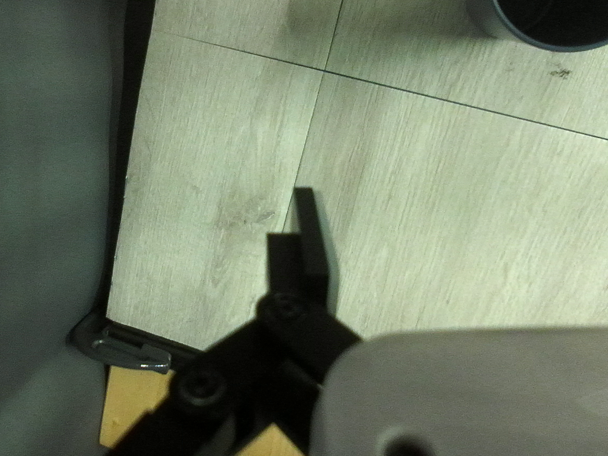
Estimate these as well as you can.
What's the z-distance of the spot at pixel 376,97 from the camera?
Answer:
17.5 in.
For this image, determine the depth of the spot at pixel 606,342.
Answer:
3.3 in.
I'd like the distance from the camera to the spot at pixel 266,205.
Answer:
19.0 in.
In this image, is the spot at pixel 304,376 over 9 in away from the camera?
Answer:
No.
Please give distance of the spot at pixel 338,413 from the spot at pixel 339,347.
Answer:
1.0 in.
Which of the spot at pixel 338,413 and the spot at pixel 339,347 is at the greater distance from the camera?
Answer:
The spot at pixel 339,347.
